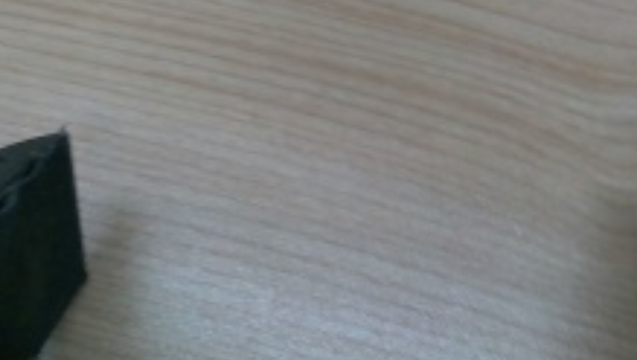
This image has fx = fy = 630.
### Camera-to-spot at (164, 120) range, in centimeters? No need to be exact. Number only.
11

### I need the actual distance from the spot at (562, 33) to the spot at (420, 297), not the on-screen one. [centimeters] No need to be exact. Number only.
6

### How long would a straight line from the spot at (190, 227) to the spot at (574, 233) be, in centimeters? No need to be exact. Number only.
6

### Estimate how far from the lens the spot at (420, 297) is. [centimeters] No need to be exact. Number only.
10

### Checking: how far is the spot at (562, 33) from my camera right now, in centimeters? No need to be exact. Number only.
12

